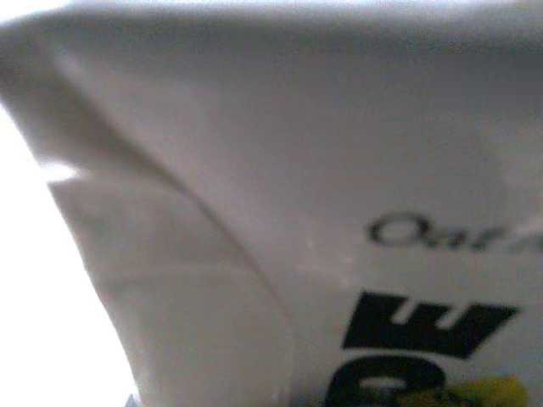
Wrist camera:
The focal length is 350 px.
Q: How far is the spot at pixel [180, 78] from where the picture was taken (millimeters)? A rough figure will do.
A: around 82 mm
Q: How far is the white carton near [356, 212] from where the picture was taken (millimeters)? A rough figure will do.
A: around 93 mm
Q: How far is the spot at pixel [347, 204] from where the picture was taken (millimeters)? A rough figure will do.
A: around 93 mm
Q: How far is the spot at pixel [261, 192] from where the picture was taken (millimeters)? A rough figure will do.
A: around 93 mm
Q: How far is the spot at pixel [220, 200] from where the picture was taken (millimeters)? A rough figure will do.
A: around 95 mm
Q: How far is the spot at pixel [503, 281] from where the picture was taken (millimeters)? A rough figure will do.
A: around 98 mm
